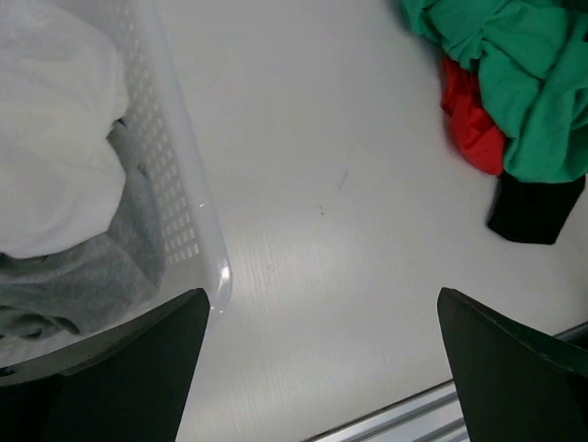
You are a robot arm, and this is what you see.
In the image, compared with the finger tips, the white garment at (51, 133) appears higher.
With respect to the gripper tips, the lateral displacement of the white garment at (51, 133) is 14.9 centimeters to the left.
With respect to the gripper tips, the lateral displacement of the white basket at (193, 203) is 7.9 centimeters to the left.
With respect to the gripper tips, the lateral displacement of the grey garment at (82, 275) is 14.9 centimeters to the left.
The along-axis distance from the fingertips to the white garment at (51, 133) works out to 10.3 centimeters.
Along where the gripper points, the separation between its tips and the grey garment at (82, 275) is 6.0 centimeters.
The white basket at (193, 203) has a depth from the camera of 24.1 centimeters.
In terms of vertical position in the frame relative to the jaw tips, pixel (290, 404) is further down.
